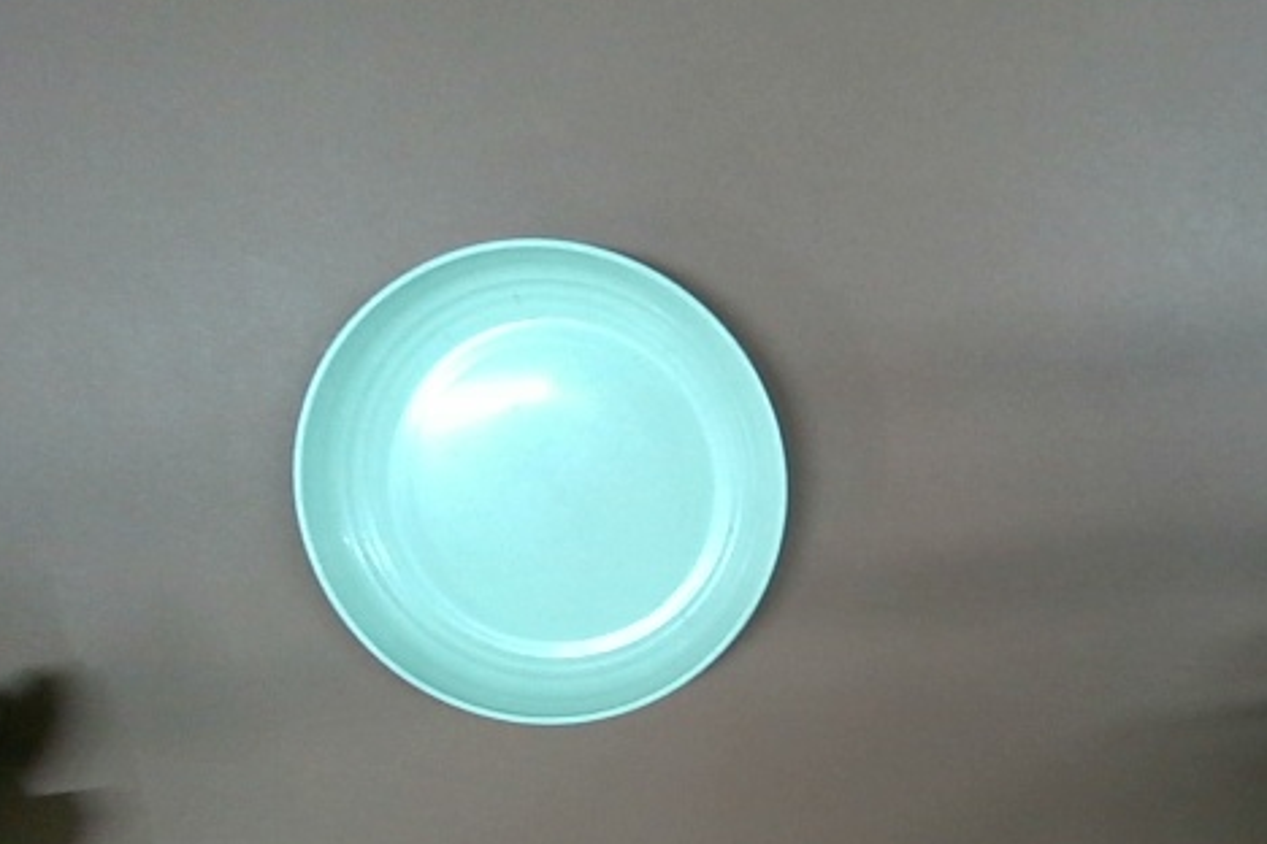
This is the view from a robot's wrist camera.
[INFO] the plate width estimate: 8 in
